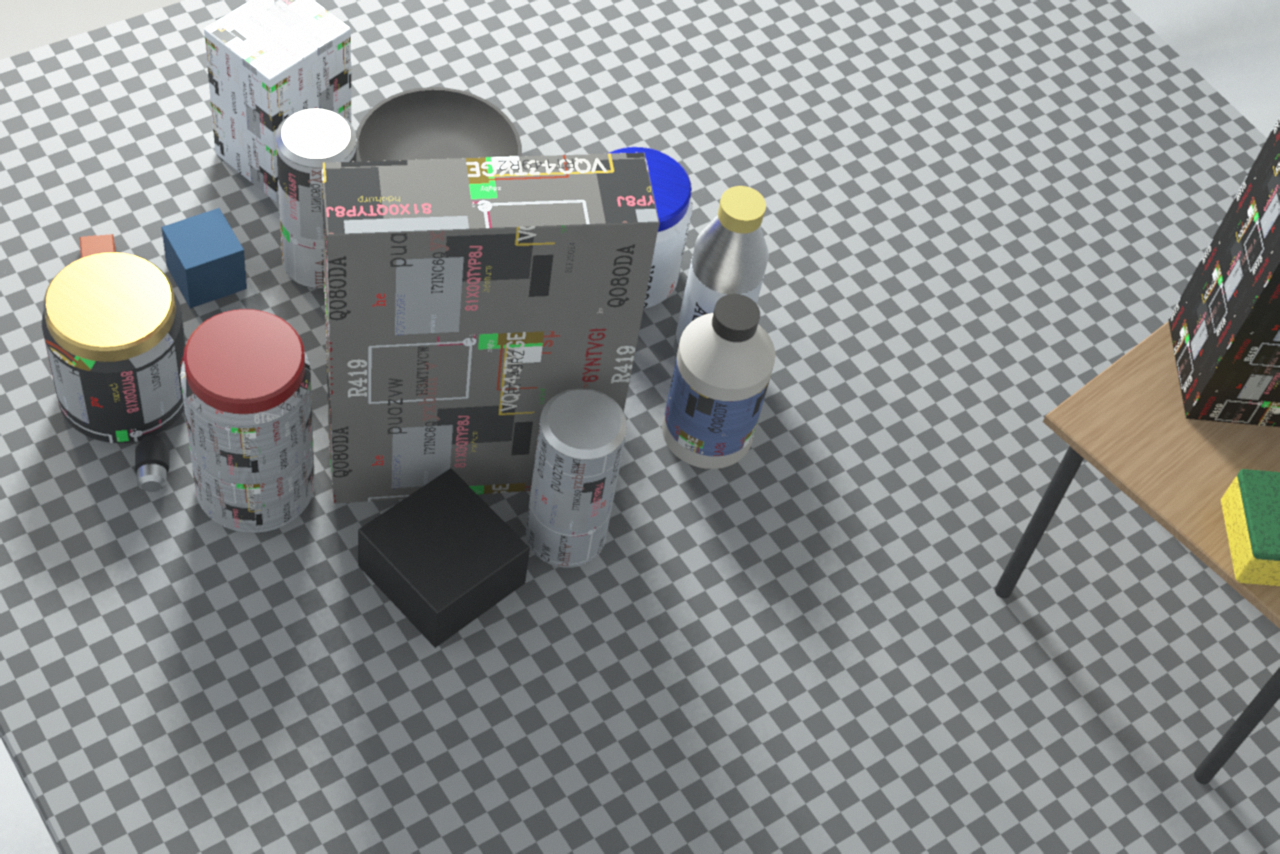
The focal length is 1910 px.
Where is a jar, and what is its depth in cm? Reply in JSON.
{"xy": [249, 420], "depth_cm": 113.7}
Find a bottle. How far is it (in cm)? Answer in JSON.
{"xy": [719, 385], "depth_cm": 123.8}
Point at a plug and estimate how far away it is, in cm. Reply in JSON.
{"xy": [152, 463], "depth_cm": 124.1}
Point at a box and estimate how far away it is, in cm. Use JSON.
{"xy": [474, 309], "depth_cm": 111.5}
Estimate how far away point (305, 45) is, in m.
1.327
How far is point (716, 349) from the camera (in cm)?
123.2
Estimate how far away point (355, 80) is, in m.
1.488
